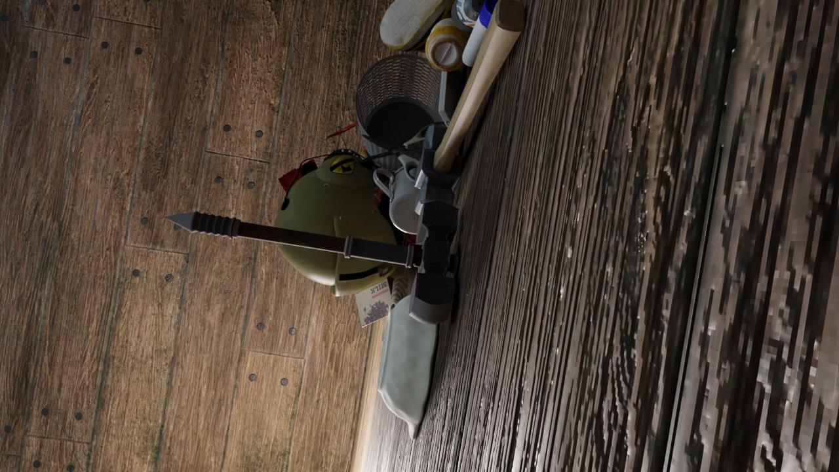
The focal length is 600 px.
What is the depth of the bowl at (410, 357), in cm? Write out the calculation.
Edges: (407, 295), (414, 437)
Real span ≈ 19.3 cm
Span in the image = √((414 - 407)² + (437 - 295)²) = 142 px
Depth = focal length × real span / span in the image = 600 × 19.3 / 142 = 81.5 cm
